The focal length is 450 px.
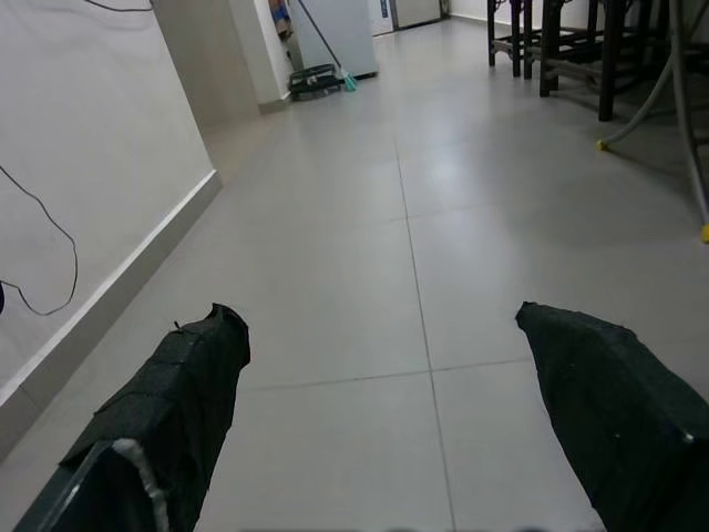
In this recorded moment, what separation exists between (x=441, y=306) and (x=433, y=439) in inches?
11.12

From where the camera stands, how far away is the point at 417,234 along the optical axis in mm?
1063

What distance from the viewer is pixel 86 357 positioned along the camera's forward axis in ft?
2.990

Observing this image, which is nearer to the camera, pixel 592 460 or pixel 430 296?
pixel 592 460

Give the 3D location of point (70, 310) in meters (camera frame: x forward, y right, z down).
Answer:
(0.898, -0.571, 0.092)

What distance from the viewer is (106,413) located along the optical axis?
0.206 feet

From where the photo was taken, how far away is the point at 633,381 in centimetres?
6.8

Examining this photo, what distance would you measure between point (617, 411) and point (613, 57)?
5.066 ft

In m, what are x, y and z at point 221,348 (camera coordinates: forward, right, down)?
(0.088, -0.026, 0.016)

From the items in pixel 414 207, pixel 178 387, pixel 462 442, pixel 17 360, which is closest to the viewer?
pixel 178 387

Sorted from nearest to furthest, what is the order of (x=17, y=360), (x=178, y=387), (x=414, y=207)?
(x=178, y=387), (x=17, y=360), (x=414, y=207)

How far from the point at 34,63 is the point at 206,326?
1.058 m

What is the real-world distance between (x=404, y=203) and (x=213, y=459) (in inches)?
45.84

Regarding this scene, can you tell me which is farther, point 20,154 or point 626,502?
point 20,154

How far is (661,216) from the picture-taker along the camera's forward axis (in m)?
0.912

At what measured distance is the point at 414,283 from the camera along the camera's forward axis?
0.900 m

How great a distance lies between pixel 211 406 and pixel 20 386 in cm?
91.3

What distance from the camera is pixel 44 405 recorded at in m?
0.813

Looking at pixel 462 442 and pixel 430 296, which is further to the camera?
pixel 430 296

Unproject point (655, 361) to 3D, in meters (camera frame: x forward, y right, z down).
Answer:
(0.070, 0.046, 0.015)

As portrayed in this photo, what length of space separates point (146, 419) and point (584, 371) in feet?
0.234

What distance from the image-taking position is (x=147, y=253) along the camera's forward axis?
116.1 centimetres

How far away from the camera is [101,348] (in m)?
0.927
